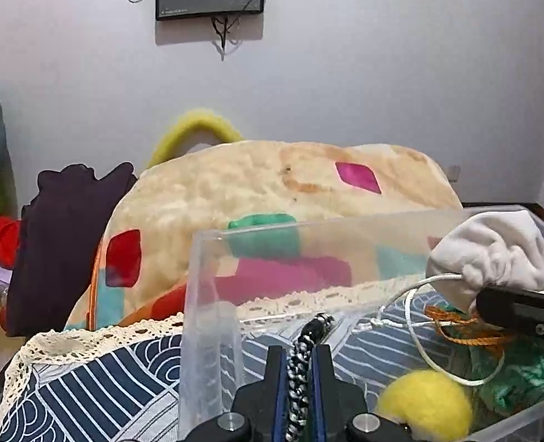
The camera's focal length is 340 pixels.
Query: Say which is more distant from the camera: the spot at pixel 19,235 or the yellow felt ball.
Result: the spot at pixel 19,235
